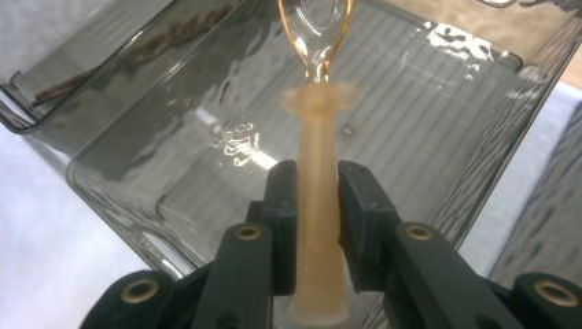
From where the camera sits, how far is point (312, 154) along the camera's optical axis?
0.082 meters

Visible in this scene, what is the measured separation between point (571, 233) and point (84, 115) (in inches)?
11.27

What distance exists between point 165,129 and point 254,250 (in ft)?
0.438

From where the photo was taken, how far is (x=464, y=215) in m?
0.118

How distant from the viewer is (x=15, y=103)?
0.241m

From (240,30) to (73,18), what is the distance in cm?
19.4

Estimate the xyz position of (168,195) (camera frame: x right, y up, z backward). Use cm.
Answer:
(-8.5, -2.1, -20.6)

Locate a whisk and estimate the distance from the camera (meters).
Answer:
(316,206), 0.083 meters

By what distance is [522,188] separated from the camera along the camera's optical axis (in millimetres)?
191

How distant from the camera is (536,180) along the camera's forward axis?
19.3 centimetres

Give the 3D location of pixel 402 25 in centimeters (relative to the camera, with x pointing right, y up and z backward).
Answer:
(9.3, 11.5, -24.6)

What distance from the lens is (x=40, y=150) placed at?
0.755ft

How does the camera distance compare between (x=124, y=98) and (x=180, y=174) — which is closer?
(x=124, y=98)

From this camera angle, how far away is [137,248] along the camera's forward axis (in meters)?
0.100

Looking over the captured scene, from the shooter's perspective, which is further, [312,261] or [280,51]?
[280,51]

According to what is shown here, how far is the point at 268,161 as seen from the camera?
210 mm

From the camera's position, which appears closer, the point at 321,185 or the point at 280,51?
the point at 321,185

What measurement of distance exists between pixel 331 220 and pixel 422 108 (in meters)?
0.167
